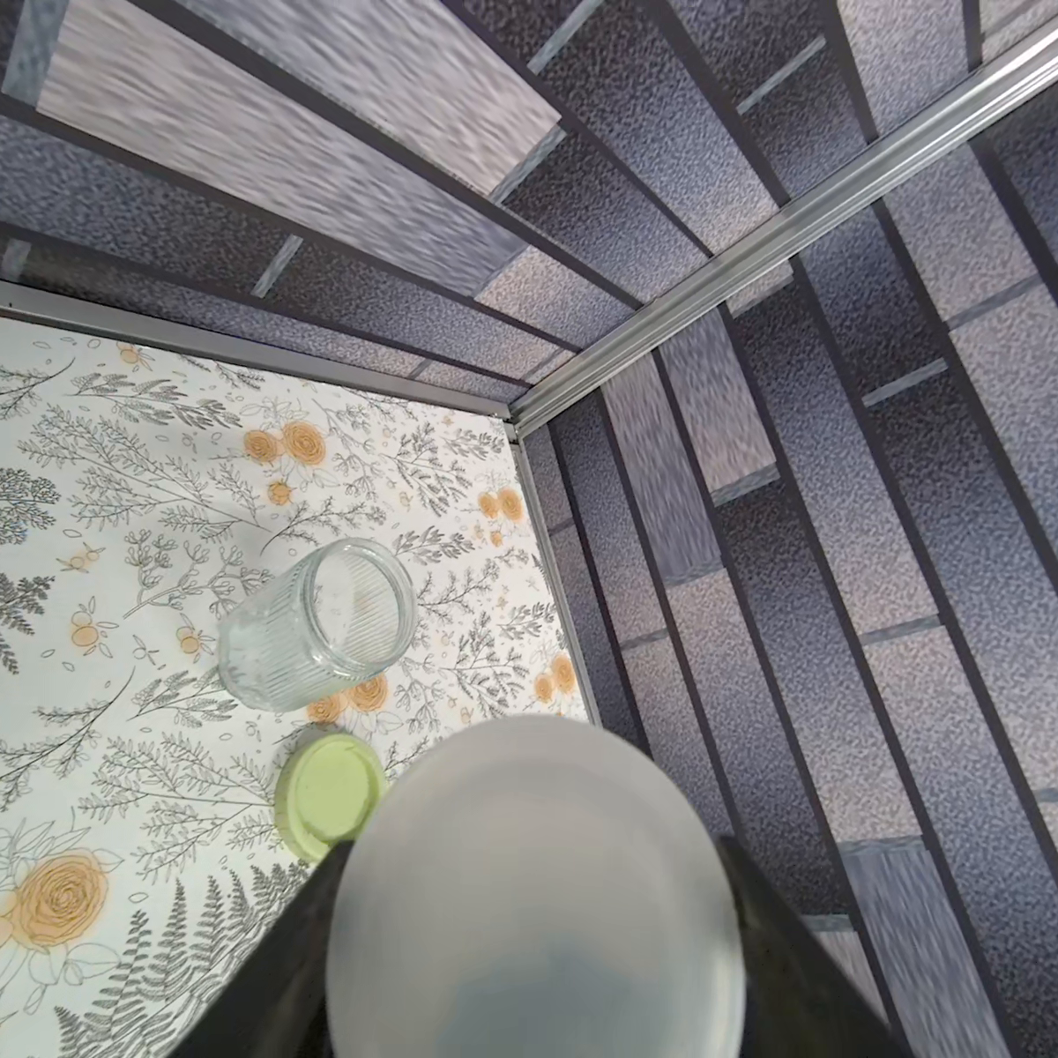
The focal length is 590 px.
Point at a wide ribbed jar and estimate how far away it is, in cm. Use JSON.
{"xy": [317, 626], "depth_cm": 32.2}
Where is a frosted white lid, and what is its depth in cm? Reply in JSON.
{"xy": [532, 825], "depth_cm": 8.3}
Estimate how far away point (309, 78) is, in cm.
35.8
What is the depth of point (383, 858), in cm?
8.4
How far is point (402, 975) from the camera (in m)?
0.074
